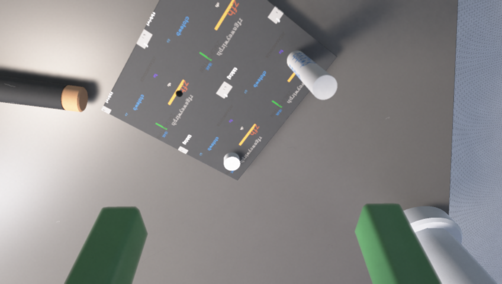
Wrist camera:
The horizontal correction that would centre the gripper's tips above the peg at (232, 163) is 0.06 m.
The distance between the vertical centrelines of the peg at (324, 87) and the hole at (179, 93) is 0.09 m.
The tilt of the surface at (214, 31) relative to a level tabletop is 0°.
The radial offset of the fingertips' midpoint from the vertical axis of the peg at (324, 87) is 0.05 m.
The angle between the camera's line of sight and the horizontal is 61°.
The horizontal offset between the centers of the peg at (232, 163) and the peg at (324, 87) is 0.09 m.
